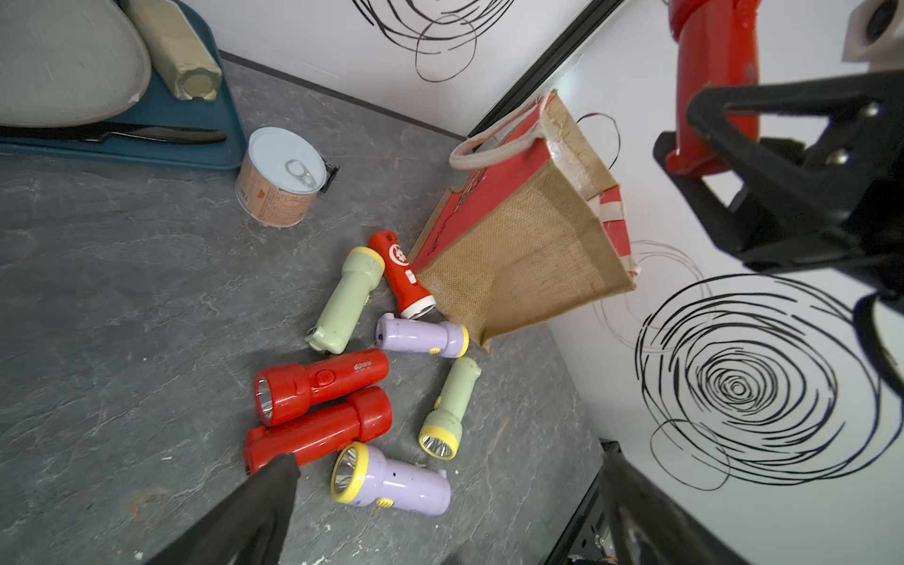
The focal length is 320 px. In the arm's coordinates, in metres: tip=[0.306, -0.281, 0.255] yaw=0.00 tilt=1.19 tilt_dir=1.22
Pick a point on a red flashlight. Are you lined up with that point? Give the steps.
Red flashlight: at (290, 387)
Where the gripper would land if it went straight down: (247, 496)
Offset right in the picture ≈ 0.000 m
Offset up in the picture ≈ 0.071 m
Picture right, in the arm's axes = (cos(yaw), sin(yaw)) = (cos(0.00), sin(0.00)) = (1.000, 0.000)
Picture up, in the arm's axes = (-sin(yaw), cos(yaw)) = (0.000, 1.000)
Move = offset right · picture right + offset up · picture up = 0.000 · (1.000, 0.000) + 0.071 · (0.000, 1.000) = (0.000, 0.071) m
Goal = tip + move = (0.306, -0.281) + (0.000, 0.071) = (0.306, -0.210) m
Length of the move = √(0.000² + 0.071²) = 0.071 m
Lined up (within 0.02 m)? 0.071 ≥ 0.02, so no
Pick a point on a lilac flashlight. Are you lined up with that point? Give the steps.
Lilac flashlight: at (384, 481)
Where the gripper would land if it went straight down: (247, 496)
Offset right in the picture ≈ 0.100 m
Offset up in the picture ≈ 0.012 m
Picture right, in the arm's axes = (cos(yaw), sin(yaw)) = (cos(0.00), sin(0.00)) = (1.000, 0.000)
Picture up, in the arm's axes = (-sin(yaw), cos(yaw)) = (0.000, 1.000)
Move = offset right · picture right + offset up · picture up = 0.100 · (1.000, 0.000) + 0.012 · (0.000, 1.000) = (0.100, 0.012) m
Goal = tip + move = (0.306, -0.281) + (0.100, 0.012) = (0.406, -0.269) m
Length of the move = √(0.100² + 0.012²) = 0.101 m
Lined up (within 0.02 m)? 0.101 ≥ 0.02, so no
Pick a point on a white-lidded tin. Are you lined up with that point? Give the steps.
White-lidded tin: at (280, 179)
Where the gripper would land if it went straight down: (247, 496)
Offset right in the picture ≈ -0.062 m, ignoring height (the point only appears right of the landing spot because of the viewpoint)
Offset up in the picture ≈ 0.246 m
Picture right, in the arm's axes = (cos(yaw), sin(yaw)) = (cos(0.00), sin(0.00)) = (1.000, 0.000)
Picture up, in the arm's axes = (-sin(yaw), cos(yaw)) = (0.000, 1.000)
Move = offset right · picture right + offset up · picture up = -0.062 · (1.000, 0.000) + 0.246 · (0.000, 1.000) = (-0.062, 0.246) m
Goal = tip + move = (0.306, -0.281) + (-0.062, 0.246) = (0.244, -0.035) m
Length of the move = √((-0.062)² + 0.246²) = 0.254 m
Lined up (within 0.02 m)? 0.254 ≥ 0.02, so no
